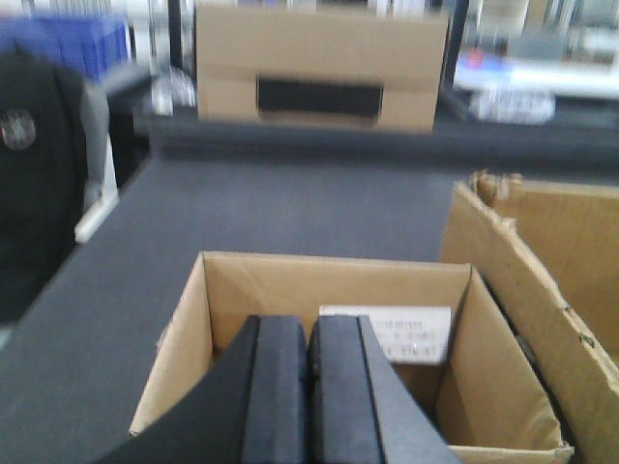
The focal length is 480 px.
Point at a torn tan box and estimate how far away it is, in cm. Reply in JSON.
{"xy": [274, 65], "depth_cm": 90.9}
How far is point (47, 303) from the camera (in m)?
0.532
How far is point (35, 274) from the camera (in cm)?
103.7
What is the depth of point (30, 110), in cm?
98.6
